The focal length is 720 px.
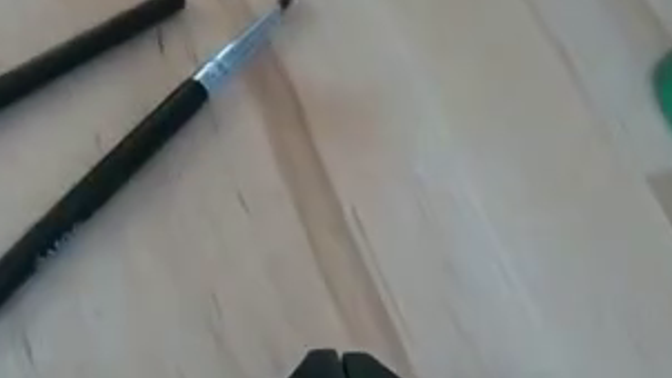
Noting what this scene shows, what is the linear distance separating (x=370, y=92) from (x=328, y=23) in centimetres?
2.0

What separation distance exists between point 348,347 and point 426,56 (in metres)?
0.078

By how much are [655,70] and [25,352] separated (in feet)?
0.580

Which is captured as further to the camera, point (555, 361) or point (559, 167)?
point (559, 167)

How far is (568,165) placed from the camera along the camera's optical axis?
178 mm

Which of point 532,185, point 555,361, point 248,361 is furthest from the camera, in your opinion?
point 532,185

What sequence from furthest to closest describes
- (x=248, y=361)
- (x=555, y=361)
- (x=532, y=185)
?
1. (x=532, y=185)
2. (x=555, y=361)
3. (x=248, y=361)

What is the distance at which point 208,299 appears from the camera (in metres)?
0.128

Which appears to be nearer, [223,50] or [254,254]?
[254,254]

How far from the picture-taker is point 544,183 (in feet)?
0.565

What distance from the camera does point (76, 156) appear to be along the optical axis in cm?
13.2

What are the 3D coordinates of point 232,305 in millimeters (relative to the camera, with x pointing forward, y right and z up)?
(129, -19, -21)

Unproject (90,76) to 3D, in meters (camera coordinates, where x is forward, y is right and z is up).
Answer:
(0.142, -0.049, 0.022)

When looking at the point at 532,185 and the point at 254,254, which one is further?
the point at 532,185

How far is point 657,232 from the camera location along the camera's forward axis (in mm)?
178

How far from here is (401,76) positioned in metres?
0.172

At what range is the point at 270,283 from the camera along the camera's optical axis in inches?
5.28

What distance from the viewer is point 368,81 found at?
16.8 centimetres

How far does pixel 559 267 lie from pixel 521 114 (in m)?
0.040

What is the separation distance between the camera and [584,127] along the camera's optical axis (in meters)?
0.187

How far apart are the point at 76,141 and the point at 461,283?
8.2 cm

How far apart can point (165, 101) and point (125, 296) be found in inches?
1.61

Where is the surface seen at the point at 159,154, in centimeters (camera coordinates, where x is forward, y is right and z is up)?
(13.9, -3.4, 0.7)
